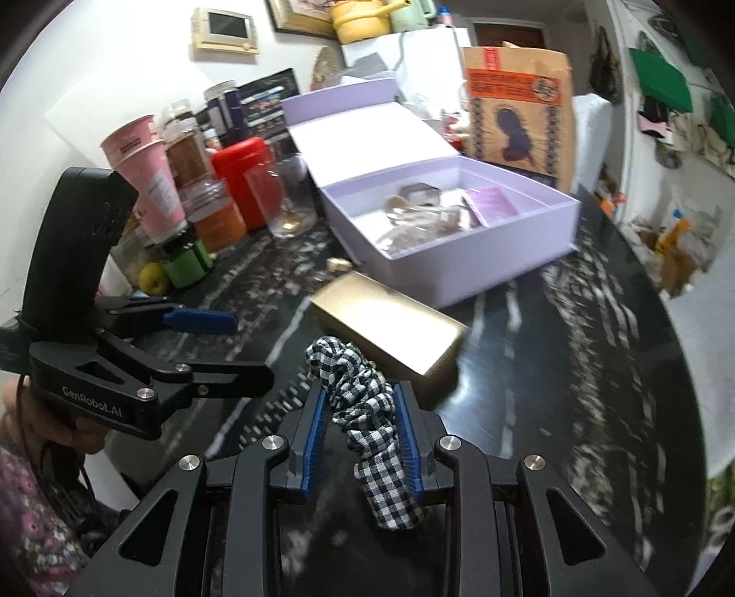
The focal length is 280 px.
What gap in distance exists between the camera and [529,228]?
0.205 m

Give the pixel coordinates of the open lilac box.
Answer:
[454,229]

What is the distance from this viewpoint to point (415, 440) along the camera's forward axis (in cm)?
8.0

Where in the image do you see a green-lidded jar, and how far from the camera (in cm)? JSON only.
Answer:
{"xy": [185, 264], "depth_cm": 33.1}

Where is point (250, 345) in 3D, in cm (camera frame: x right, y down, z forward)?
(-10.0, 2.8, 23.8)

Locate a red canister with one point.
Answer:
[240,181]

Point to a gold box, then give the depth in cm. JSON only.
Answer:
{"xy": [391, 329], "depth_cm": 16.5}

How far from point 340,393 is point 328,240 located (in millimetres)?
269

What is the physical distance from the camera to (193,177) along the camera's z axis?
1.089ft

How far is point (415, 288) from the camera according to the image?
0.203m

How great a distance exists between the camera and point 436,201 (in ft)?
1.063

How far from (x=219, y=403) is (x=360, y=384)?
14.4 cm

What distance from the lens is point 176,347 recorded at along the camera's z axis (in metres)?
0.260

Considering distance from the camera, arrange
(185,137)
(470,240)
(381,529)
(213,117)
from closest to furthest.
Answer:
(381,529), (470,240), (185,137), (213,117)

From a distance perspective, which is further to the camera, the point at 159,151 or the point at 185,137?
the point at 185,137

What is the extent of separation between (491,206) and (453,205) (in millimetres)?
44

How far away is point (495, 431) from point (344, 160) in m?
0.379

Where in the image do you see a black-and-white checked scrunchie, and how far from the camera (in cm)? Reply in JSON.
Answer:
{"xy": [362, 404], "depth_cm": 11.0}

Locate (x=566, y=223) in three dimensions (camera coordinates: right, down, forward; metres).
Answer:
(0.204, -0.090, 0.218)

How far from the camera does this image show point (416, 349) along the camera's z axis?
5.92 inches

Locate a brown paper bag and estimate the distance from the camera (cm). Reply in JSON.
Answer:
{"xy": [519, 115], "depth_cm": 26.3}

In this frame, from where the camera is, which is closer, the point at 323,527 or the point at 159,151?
the point at 323,527

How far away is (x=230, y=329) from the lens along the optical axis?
0.205m
